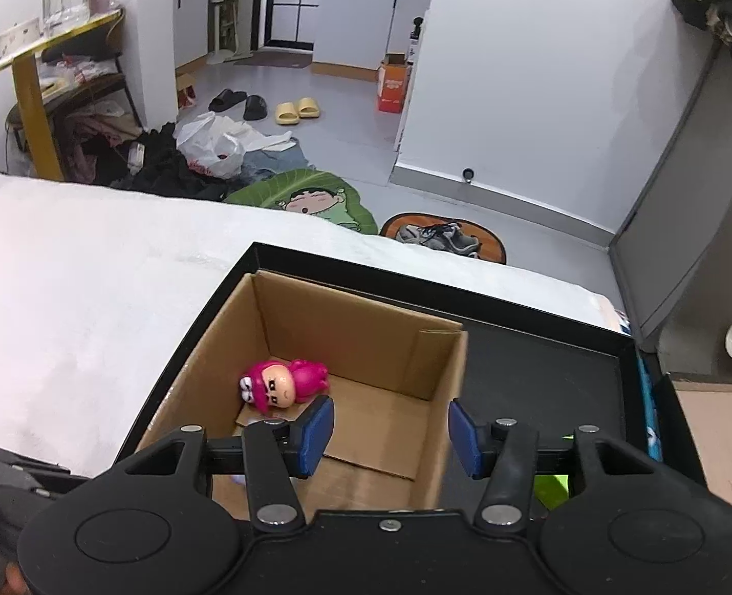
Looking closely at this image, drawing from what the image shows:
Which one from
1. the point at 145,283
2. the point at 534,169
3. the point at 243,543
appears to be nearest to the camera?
the point at 243,543

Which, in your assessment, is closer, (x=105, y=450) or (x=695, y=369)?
(x=105, y=450)

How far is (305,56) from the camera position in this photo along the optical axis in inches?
95.29

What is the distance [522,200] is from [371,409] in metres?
1.235

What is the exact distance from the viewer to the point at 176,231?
41.5cm

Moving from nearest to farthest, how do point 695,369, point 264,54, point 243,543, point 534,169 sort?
point 243,543 → point 695,369 → point 534,169 → point 264,54

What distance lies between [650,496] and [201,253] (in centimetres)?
42.7

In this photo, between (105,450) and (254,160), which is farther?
(254,160)

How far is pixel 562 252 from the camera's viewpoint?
1.249 metres

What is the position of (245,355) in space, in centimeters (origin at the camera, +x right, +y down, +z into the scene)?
(-8.8, 4.2, 26.7)

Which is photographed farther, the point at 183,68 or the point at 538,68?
the point at 183,68

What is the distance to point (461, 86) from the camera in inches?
42.61

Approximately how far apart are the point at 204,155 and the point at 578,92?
122.1 centimetres

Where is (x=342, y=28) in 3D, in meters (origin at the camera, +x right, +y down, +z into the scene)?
(-0.175, -1.683, 1.947)

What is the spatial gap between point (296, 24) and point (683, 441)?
321.9 centimetres

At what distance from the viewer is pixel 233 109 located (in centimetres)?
169.0

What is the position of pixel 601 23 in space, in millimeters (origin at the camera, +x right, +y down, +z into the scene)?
(688, -851, 762)

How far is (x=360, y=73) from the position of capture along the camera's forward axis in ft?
6.939

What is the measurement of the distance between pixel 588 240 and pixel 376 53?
168.6 centimetres

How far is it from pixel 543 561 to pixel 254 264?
0.382 metres

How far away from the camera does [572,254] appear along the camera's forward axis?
1.251 metres

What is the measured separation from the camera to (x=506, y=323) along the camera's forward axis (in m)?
0.360

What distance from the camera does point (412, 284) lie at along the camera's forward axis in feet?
1.184
